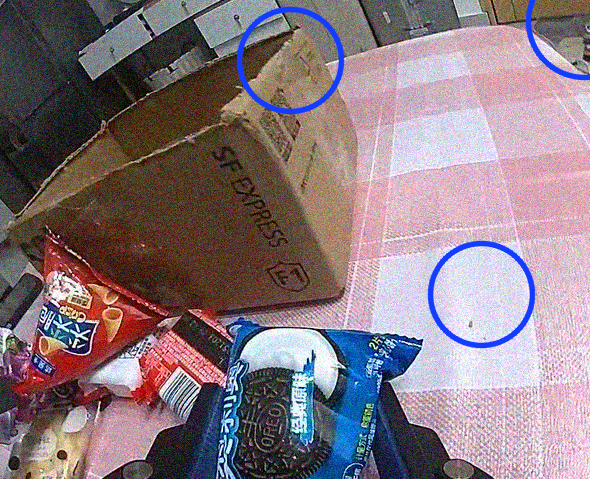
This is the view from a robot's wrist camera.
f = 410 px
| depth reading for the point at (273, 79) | 7.7 in |
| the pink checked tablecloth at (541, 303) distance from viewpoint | 6.6 in |
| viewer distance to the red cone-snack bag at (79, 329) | 8.3 in |
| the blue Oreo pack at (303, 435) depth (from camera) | 4.0 in |
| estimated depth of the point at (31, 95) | 85.2 in |
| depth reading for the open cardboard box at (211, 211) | 7.5 in |
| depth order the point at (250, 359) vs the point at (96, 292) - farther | the point at (96, 292) |
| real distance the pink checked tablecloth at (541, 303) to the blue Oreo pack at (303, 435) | 5.4 in |
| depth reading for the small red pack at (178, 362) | 7.7 in |
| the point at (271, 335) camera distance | 5.0 in |
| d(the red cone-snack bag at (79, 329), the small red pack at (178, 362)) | 2.8 in |
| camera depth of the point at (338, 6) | 64.4 in |
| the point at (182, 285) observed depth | 9.3 in |
